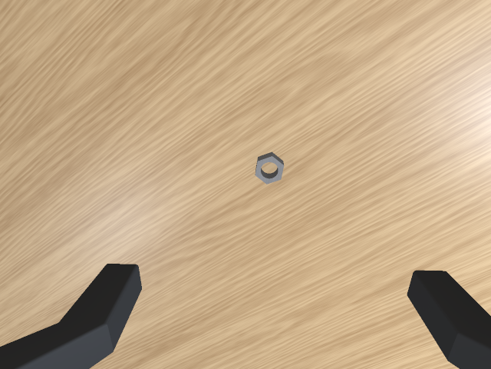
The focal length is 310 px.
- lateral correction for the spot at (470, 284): right
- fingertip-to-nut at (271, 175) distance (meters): 0.11
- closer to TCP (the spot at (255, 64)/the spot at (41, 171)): spot at (255, 64)
